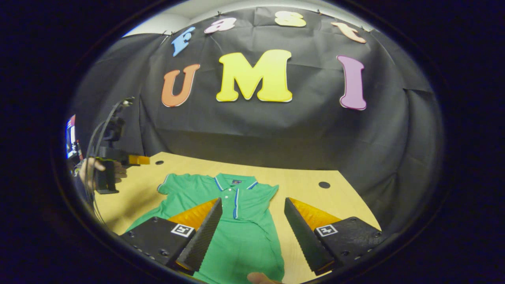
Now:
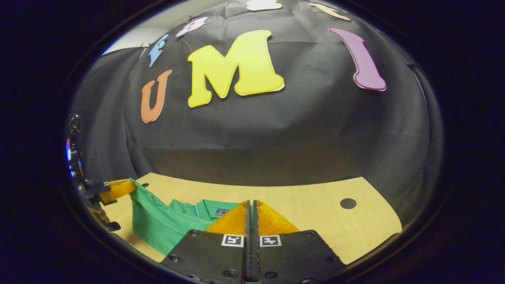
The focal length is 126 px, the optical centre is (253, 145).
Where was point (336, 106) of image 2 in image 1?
[323, 117]
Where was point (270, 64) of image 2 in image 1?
[285, 82]
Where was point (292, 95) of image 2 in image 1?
[296, 106]
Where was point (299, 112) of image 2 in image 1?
[298, 118]
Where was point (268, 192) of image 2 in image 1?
[268, 171]
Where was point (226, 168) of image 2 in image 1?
[239, 150]
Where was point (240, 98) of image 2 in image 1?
[260, 102]
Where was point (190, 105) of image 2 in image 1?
[218, 99]
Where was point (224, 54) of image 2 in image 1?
[252, 65]
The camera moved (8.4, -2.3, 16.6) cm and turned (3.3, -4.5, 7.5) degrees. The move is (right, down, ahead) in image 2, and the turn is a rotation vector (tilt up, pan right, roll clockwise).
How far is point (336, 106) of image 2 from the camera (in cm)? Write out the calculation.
Same point in image 1: (323, 117)
Lens distortion: too large to triangulate
Estimated depth ≈ 28.3 cm
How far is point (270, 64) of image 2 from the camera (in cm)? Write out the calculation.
Same point in image 1: (285, 82)
Lens distortion: too large to triangulate
Estimated depth ≈ 30.2 cm
